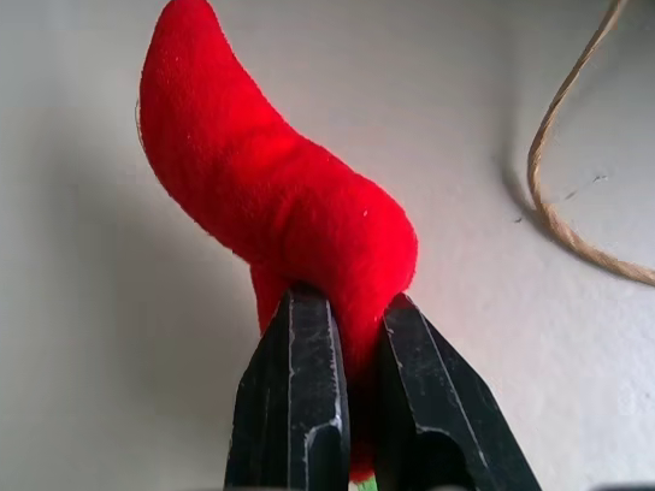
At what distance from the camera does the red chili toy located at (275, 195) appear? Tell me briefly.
Estimated at 0.087 metres.
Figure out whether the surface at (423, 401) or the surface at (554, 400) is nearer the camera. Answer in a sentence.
I'd say the surface at (423, 401).
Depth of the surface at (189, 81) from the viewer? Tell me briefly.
Approximately 0.099 metres.
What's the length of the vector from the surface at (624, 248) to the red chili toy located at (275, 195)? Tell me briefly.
Just about 0.094 metres.
